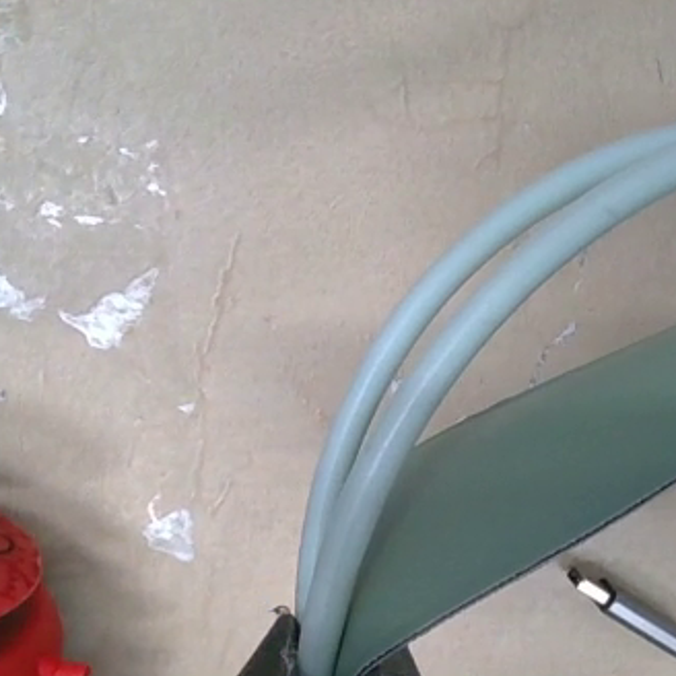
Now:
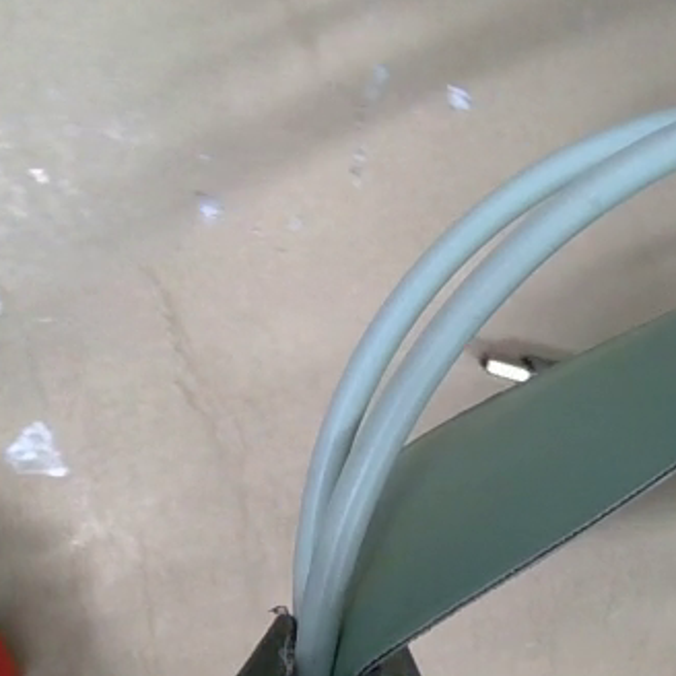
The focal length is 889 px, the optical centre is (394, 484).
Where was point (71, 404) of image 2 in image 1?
[219, 504]
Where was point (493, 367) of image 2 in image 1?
[582, 586]
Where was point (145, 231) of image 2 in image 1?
[338, 387]
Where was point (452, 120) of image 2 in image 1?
hidden
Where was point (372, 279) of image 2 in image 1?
hidden
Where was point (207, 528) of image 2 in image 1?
hidden
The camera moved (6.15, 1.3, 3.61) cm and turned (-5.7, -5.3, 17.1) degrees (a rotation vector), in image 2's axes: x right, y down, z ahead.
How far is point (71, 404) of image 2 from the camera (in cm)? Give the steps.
Match in image 1: (219, 504)
Lens distortion: small
With the camera's turn undone = (219, 504) rotated by (5.7, 5.3, -17.1) degrees = (302, 455)
Disparity in x = 302 - 71 = 231 px
Pixels from centre = 302 - 394 = -92 px
Depth = (focal length · move right - pixels from centre · move ahead) / disparity = (889 · 6.15 - (-92) · 3.61) / 231 = (5467.35 - (-332.12)) / 231 = 5799.47 / 231 = 25.1 cm
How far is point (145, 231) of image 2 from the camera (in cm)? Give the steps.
Match in image 1: (338, 387)
Lens distortion: small
With the camera's turn undone = (338, 387) rotated by (5.7, 5.3, -17.1) degrees = (379, 307)
Disparity in x = 379 - 145 = 234 px
Pixels from centre = 379 - 394 = -15 px
Depth = (focal length · move right - pixels from centre · move ahead) / disparity = (889 · 6.15 - (-15) · 3.61) / 234 = (5467.35 - (-54.15)) / 234 = 5521.5 / 234 = 23.6 cm
